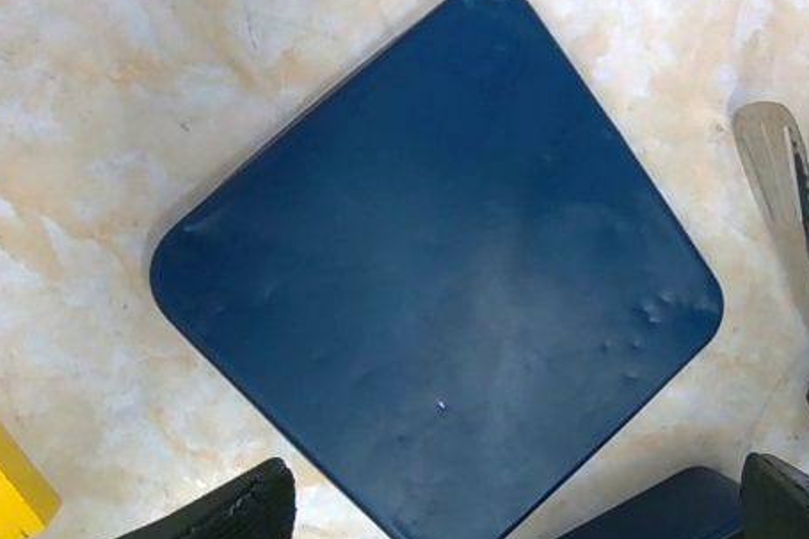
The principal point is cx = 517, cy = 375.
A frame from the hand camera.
1. Report x, y, z in cm for the blue lid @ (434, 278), relative to the camera, with axes x right, y down, z forward.
(-3.4, -3.9, 31.2)
